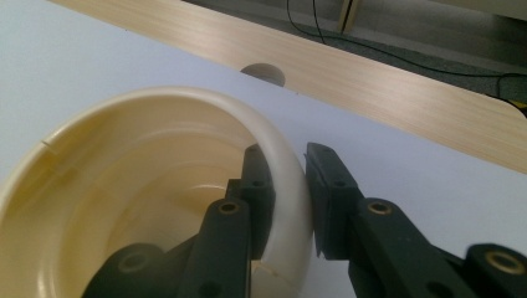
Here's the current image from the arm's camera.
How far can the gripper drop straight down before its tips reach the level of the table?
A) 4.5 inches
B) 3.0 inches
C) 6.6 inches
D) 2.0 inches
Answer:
B
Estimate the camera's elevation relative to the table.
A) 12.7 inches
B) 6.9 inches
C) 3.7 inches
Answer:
B
